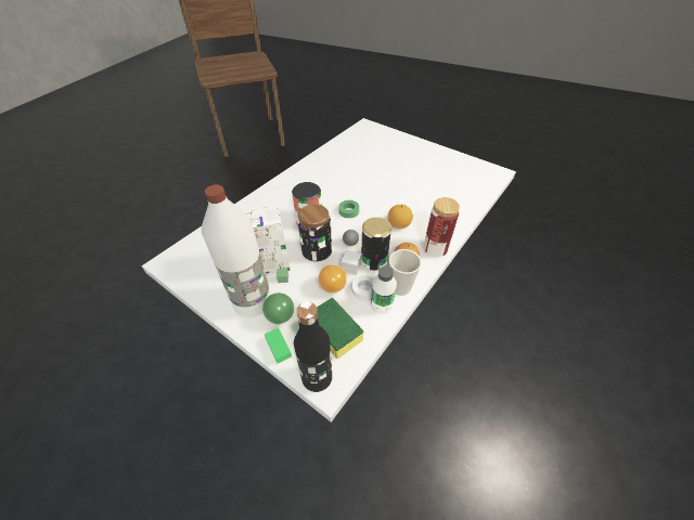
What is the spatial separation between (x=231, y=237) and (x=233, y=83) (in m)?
1.774

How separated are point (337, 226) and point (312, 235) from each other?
172 mm

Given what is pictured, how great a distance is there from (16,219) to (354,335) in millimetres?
2199

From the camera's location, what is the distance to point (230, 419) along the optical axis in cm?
123.1

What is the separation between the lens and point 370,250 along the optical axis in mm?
820

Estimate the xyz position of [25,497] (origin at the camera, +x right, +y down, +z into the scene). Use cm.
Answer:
(-97.4, 72.1, 108.1)

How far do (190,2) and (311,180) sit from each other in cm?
169.8

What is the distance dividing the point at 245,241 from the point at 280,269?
0.716ft

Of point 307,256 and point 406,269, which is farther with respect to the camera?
point 307,256

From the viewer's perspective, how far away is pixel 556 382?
1.315 meters

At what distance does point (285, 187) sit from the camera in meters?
1.095

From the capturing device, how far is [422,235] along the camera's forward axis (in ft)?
3.130

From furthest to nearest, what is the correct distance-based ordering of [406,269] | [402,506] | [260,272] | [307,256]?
[402,506] → [307,256] → [406,269] → [260,272]

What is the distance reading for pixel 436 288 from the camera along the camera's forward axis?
1606 millimetres

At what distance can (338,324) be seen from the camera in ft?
2.383

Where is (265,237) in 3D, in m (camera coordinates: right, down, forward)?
(-0.178, -0.048, 0.774)

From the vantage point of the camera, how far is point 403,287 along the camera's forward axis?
0.793 m

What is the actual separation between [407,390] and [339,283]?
70.0 cm

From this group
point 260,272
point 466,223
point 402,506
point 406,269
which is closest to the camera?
point 260,272

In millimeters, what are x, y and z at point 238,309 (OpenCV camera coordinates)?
(-234, 106, 768)

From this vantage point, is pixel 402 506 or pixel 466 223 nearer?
pixel 466 223

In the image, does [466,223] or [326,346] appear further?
[466,223]

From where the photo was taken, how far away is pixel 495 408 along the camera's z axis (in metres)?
1.253
